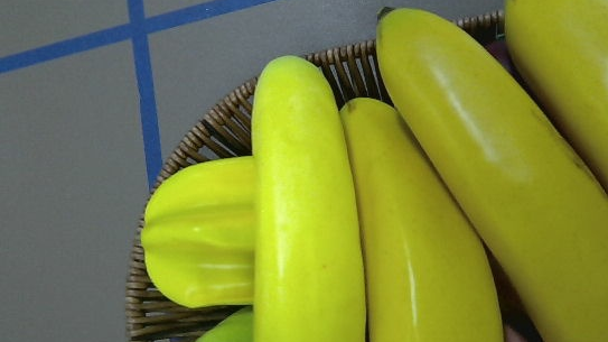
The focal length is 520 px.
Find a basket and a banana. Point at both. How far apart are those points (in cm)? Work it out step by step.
Basket: at (162, 329), depth ≈ 24.7 cm
Banana: at (539, 209), depth ≈ 15.2 cm
Gap in the image plane ≈ 15.8 cm
Depth gap = 24.7 - 15.2 = 9.5 cm
Distance = √(gap in the image plane² + depth gap²) = √(15.8² + 9.5²) = 18.4 cm
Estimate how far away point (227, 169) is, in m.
0.214
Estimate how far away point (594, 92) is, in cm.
15.7
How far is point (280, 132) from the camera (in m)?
0.180
